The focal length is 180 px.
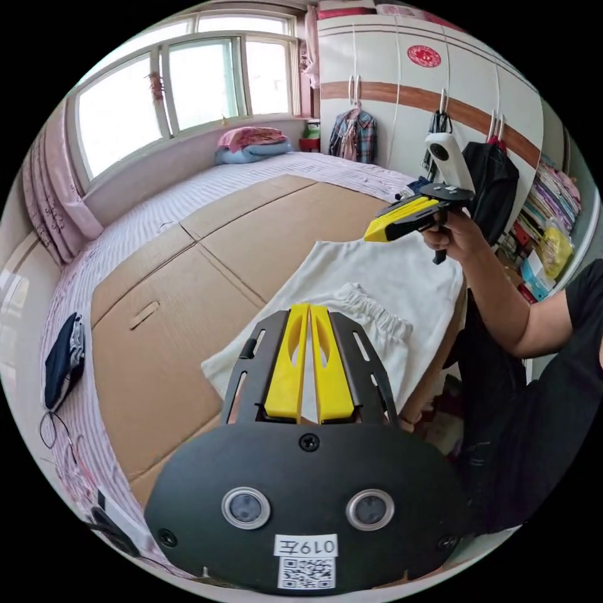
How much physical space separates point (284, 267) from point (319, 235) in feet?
0.628

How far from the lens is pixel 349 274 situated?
45.9 cm

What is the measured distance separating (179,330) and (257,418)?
0.446 metres

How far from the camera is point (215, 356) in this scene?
1.005ft

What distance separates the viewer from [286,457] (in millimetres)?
42

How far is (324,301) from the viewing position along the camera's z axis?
1.221ft

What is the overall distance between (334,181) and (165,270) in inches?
41.12

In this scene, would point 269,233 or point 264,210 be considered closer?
point 269,233

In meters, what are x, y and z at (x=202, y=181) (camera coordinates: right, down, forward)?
(-0.944, -1.153, 1.235)

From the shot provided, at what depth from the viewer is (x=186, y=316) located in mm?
411

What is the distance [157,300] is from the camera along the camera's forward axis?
442 millimetres

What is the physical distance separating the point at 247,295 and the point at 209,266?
0.201 meters

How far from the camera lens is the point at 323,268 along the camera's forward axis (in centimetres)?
46.5

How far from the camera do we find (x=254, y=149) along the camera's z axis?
53.78 inches

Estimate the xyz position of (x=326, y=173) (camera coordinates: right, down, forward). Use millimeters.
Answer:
(168, -988, 1104)

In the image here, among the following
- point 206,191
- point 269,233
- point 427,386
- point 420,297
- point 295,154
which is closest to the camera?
point 427,386

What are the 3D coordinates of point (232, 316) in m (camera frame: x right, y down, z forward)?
(-0.174, 0.025, 0.408)

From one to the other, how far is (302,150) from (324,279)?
3.125 meters

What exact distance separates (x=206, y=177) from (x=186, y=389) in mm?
1885

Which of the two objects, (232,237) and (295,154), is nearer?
(232,237)

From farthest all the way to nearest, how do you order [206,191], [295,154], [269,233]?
[295,154], [206,191], [269,233]

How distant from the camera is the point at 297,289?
419 millimetres

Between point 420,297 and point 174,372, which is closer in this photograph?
point 174,372
